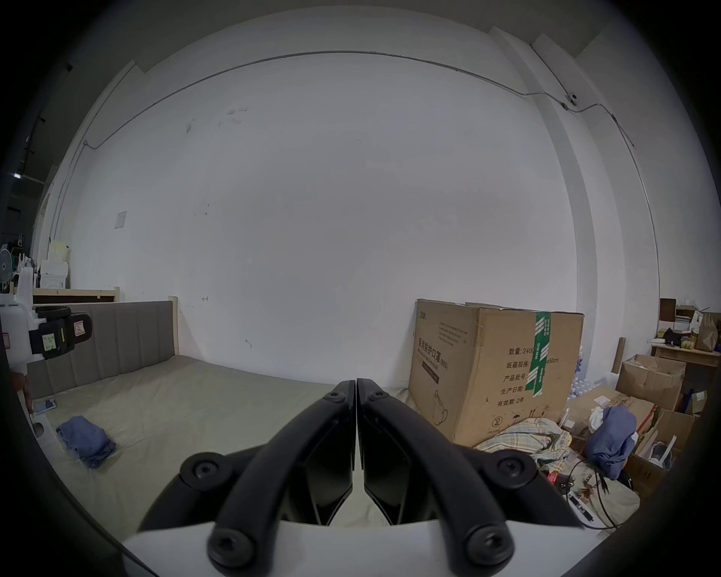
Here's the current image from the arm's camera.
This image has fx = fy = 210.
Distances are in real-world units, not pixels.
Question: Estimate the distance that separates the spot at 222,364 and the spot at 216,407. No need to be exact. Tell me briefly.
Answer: I get 53 centimeters.

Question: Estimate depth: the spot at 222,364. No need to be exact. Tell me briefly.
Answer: 109 centimeters or so.

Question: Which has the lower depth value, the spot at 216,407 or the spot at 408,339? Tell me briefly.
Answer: The spot at 216,407.

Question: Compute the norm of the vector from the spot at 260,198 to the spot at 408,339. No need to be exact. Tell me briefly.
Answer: Roughly 117 centimeters in a straight line.

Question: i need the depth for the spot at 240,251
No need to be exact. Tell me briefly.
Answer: About 110 centimeters from the camera.

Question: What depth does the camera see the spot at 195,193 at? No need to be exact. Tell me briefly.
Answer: Around 109 centimeters.

